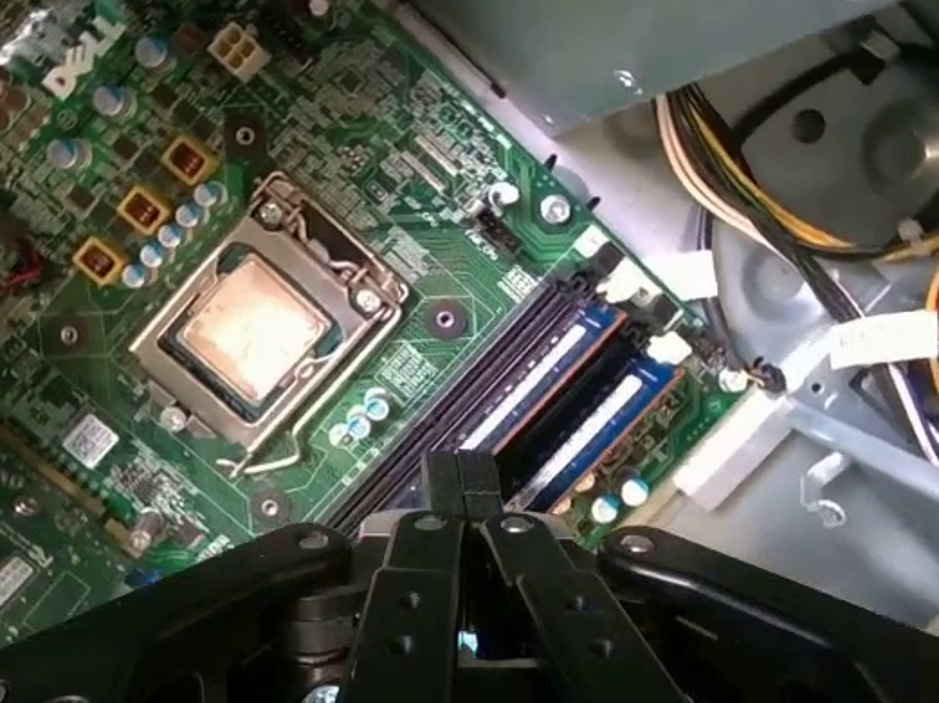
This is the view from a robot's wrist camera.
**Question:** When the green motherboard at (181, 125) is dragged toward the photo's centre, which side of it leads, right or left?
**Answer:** right

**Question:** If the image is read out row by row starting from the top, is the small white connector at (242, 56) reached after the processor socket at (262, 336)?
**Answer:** no

